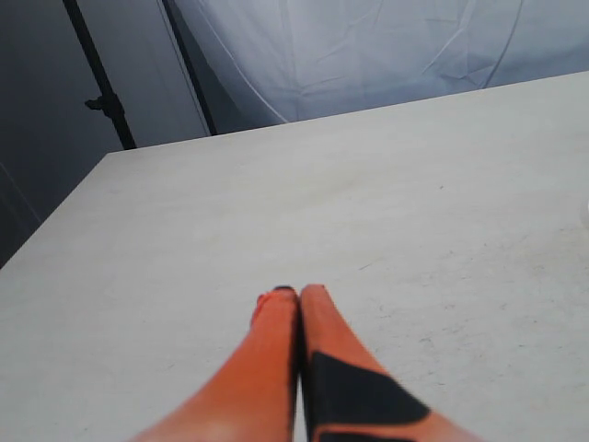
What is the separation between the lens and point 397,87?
30.64 inches

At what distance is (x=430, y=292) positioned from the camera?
36.4cm

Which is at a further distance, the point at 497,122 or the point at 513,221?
the point at 497,122

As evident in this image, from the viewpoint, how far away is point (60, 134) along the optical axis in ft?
4.072

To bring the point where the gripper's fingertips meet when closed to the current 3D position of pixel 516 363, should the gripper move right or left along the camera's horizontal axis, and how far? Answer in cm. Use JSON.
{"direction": "right", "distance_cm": 14.5}

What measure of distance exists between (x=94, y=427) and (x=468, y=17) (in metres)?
0.722

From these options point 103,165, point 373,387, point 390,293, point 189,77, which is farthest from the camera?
point 189,77

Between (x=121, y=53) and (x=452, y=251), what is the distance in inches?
36.64

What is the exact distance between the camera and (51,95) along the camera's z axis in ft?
3.841

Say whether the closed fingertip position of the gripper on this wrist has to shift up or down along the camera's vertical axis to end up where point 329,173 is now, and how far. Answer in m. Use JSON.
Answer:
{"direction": "up", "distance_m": 0.065}

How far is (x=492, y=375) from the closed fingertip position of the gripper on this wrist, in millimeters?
233

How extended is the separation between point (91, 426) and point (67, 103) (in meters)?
1.047

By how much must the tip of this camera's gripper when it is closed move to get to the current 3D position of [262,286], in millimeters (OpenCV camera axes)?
(-29, 46, 290)

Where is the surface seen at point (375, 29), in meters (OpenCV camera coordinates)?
(0.134, -0.274, 0.732)

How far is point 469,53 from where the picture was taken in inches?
29.21

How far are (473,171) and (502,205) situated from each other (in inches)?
2.75

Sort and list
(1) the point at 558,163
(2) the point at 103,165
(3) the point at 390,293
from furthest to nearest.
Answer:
(2) the point at 103,165 > (1) the point at 558,163 > (3) the point at 390,293

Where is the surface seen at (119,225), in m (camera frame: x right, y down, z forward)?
(-0.212, 0.030, 0.555)

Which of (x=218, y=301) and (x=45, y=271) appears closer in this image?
(x=218, y=301)

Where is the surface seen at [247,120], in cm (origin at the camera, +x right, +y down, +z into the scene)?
(-8.8, -15.4, 86.7)

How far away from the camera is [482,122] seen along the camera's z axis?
59.3 centimetres

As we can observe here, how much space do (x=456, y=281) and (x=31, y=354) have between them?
1.206 feet

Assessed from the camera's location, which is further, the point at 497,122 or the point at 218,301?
the point at 497,122

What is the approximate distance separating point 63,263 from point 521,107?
0.600 meters

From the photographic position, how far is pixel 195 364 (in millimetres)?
353

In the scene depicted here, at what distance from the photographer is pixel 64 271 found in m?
0.495

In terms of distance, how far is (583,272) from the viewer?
35.2 centimetres
